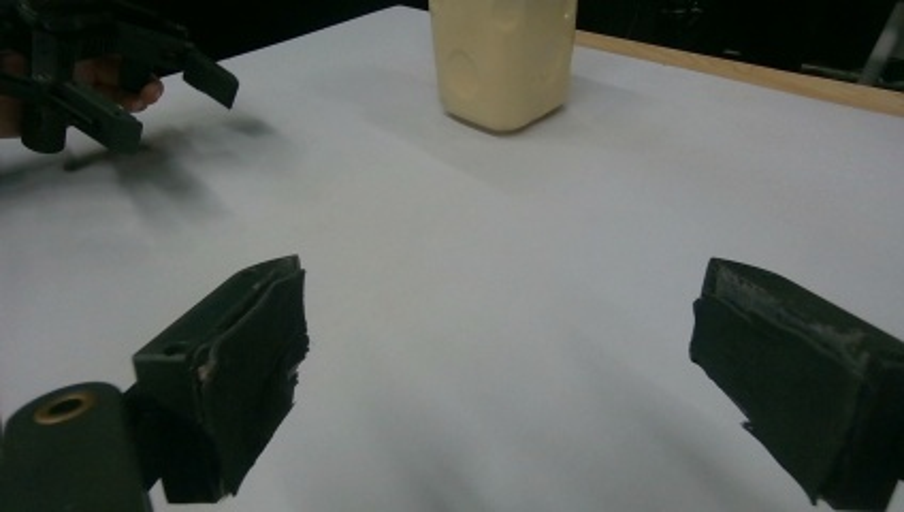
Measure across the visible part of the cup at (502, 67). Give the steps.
Real span ≈ 9.7 cm
Endpoints: (436, 67), (570, 67)
Span in pixels = 570 - 436 = 134 px
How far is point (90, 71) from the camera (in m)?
0.319
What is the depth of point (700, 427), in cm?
16.6
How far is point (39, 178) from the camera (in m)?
0.350
